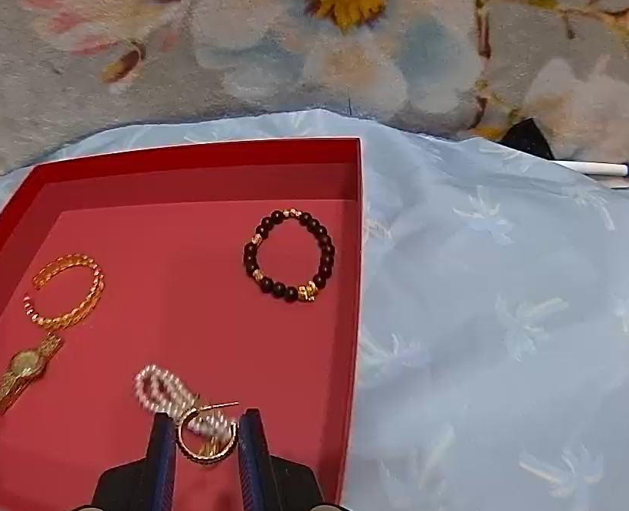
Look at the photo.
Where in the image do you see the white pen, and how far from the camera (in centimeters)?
(603, 168), 36.1 centimetres

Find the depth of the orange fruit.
There isn't an orange fruit in this view.

